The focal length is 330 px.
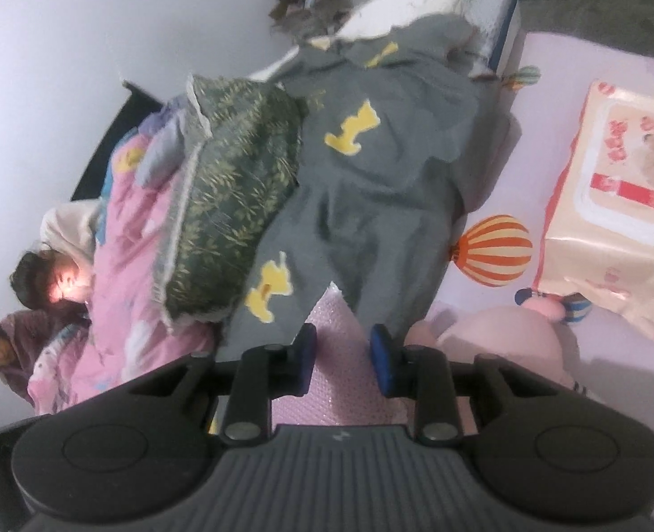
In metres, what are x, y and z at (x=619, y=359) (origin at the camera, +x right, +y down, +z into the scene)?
(0.193, 0.065, 0.152)

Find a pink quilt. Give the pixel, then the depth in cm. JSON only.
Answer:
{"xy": [121, 294], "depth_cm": 49.6}

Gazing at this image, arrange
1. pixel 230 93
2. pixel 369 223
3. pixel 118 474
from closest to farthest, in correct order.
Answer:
pixel 118 474 → pixel 369 223 → pixel 230 93

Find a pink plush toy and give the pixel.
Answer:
(494,339)

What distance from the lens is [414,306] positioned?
0.256 meters

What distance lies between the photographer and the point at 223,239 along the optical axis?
40.4cm

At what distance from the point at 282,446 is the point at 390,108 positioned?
30.7 cm

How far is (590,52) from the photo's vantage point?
214 millimetres

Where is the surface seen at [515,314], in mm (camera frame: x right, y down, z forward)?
(115, 30, 181)

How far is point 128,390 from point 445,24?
15.67 inches

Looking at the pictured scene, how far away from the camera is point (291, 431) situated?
0.194 feet

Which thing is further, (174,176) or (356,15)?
(174,176)

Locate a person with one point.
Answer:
(53,277)

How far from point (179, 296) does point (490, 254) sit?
1.115 feet

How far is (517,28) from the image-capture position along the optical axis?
0.869 ft

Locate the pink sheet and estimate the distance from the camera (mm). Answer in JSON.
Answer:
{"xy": [552, 70], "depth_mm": 238}

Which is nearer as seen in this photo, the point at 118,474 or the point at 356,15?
the point at 118,474

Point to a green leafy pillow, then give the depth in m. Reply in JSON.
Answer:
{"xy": [233, 195], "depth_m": 0.425}

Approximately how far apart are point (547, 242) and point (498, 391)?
0.511 feet

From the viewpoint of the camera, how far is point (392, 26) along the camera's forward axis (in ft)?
1.188

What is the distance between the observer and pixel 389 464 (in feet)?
0.162

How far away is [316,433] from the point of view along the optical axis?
0.058 meters
